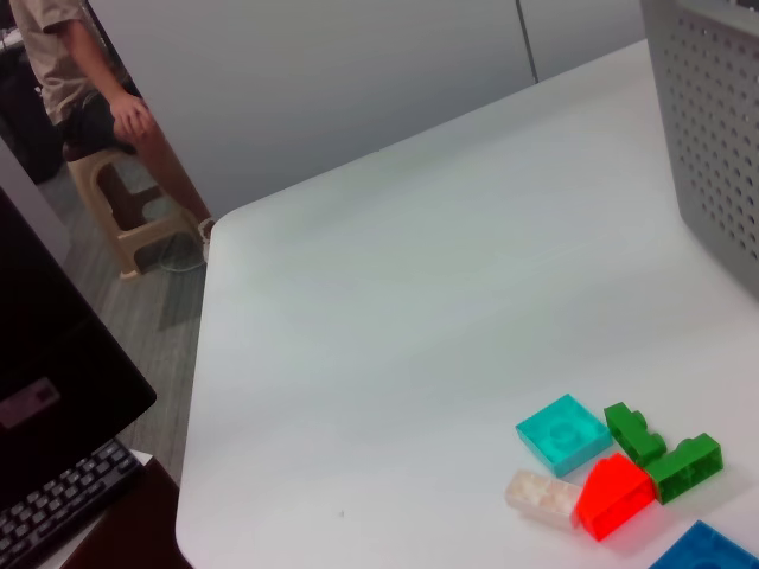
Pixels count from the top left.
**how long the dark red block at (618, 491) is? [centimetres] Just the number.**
3.3

